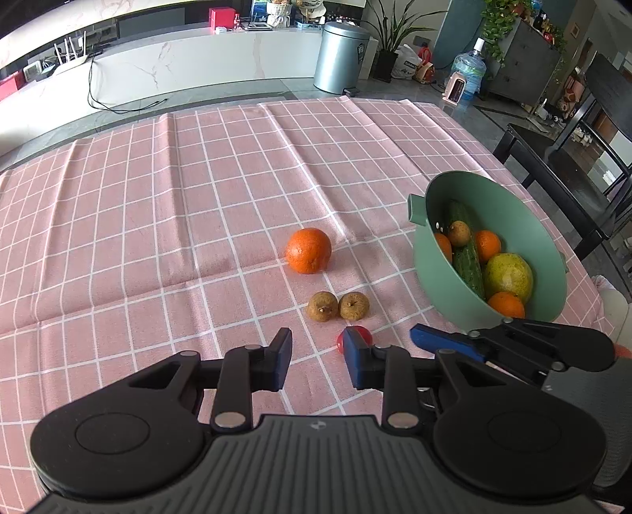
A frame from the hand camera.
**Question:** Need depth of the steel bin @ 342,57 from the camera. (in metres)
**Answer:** 1.25

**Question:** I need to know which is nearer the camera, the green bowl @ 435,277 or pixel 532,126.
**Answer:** green bowl @ 435,277

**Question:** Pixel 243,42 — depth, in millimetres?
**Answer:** 1179

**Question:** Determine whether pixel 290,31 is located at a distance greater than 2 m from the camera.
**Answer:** No.

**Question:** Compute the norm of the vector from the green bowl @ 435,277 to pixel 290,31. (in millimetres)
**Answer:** 1637

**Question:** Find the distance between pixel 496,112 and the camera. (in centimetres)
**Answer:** 202

